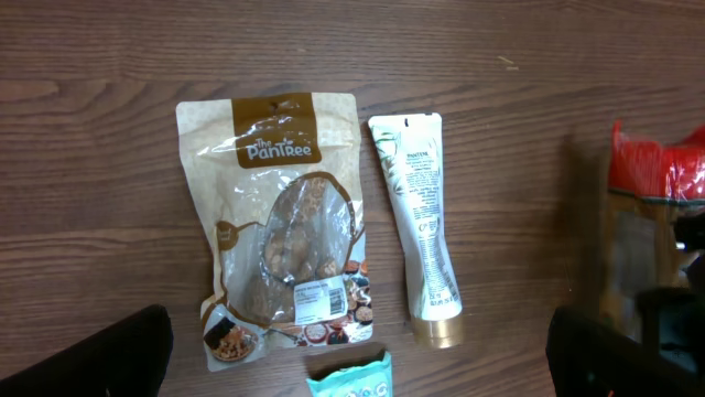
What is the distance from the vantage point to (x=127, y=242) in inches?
11.93

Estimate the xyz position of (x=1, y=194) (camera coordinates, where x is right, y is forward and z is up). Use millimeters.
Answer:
(-282, 283, 4)

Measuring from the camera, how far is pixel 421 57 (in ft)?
1.151

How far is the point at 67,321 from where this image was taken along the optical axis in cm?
29.6

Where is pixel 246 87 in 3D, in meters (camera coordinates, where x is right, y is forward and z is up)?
(-0.096, 0.318, 0.100)

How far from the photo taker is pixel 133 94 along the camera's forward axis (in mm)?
300

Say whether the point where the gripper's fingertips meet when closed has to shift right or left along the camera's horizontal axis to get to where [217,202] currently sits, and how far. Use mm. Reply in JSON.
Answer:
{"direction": "left", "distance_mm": 108}

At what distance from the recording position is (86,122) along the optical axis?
0.962 ft

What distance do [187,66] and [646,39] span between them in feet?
1.615

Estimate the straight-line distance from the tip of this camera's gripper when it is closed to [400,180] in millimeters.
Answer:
222

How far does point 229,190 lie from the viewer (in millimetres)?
284

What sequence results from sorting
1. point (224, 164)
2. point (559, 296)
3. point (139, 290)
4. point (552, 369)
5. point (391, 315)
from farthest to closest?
point (559, 296) > point (391, 315) > point (139, 290) > point (224, 164) > point (552, 369)

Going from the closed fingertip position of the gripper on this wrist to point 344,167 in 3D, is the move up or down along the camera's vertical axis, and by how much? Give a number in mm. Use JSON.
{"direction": "up", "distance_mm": 63}

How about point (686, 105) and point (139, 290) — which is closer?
point (139, 290)

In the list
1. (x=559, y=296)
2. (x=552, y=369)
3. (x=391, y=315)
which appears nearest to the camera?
(x=552, y=369)

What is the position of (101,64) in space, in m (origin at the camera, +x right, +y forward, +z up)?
(-0.210, 0.294, 0.112)

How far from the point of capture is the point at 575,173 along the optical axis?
0.392 metres

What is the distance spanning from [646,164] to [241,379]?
398 mm

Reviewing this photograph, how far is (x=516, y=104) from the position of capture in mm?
374

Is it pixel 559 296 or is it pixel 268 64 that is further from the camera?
pixel 559 296

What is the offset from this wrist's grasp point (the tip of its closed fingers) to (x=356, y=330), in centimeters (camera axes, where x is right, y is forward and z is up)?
(0.3, 23.8, -8.8)

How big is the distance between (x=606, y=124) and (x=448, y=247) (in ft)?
0.762

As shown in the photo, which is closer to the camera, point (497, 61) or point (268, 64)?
point (268, 64)

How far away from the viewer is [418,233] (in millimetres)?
309

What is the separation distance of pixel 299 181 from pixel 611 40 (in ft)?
1.259

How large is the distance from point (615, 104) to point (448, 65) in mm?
206

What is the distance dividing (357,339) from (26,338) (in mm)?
275
